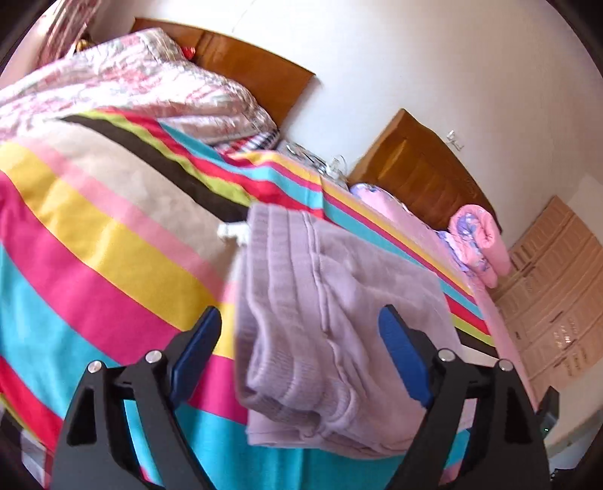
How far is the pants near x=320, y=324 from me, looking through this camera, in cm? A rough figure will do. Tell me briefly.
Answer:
Measured from the camera, the pants near x=320, y=324 is 14 centimetres away.
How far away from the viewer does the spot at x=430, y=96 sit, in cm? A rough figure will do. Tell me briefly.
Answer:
The estimated depth of the spot at x=430, y=96 from the camera is 123 centimetres.
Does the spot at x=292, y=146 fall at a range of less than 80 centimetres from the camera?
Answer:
no
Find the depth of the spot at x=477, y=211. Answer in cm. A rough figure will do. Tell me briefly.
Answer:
From the viewpoint of this photo, the spot at x=477, y=211 is 142 centimetres away.
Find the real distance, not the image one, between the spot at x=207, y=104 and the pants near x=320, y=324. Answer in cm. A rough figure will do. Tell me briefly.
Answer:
Between the spot at x=207, y=104 and the pants near x=320, y=324, the distance is 105 centimetres.
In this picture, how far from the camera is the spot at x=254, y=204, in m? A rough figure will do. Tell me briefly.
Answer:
From the lens, the spot at x=254, y=204 is about 0.21 metres away.
